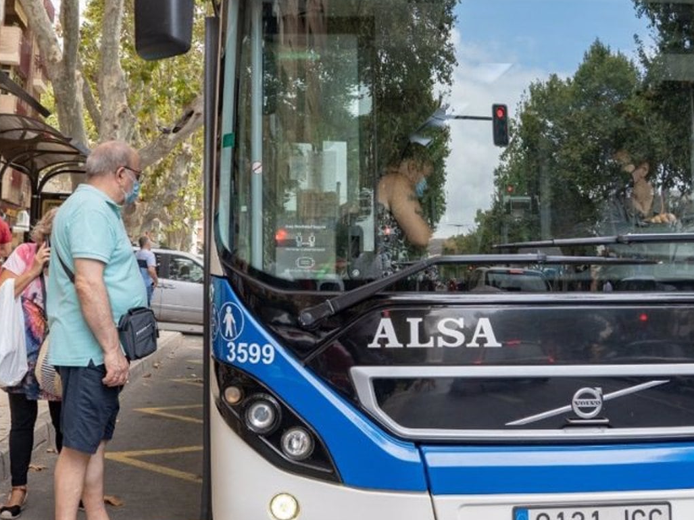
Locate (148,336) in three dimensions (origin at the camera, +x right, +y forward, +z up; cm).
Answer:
(-88, 456, -34)

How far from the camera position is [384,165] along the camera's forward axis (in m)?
3.84

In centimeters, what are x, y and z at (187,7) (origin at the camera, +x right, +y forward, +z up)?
(-61, 392, 96)

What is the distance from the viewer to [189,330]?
2145 centimetres

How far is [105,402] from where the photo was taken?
450 centimetres

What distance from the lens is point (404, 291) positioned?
11.9 feet

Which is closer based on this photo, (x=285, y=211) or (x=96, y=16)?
(x=285, y=211)

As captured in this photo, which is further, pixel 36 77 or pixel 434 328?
pixel 36 77

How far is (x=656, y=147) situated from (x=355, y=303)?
4.28ft

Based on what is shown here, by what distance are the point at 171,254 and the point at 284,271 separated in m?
18.6

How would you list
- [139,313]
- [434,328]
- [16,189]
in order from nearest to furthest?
[434,328], [139,313], [16,189]

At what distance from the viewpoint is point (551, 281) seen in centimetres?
368

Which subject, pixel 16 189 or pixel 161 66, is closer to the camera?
pixel 161 66

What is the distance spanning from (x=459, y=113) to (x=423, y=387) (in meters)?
1.03

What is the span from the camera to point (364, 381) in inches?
141

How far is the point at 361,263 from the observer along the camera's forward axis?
3698 millimetres

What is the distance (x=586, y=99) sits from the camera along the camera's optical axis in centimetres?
387

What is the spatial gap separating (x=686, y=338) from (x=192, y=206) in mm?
46132

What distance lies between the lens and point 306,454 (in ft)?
11.9

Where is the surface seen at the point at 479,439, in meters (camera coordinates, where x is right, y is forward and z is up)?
(0.45, 3.60, -0.62)

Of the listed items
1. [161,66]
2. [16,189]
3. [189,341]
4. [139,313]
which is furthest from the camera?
[16,189]

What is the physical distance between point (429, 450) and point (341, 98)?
1330mm

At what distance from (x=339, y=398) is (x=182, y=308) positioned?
704 inches
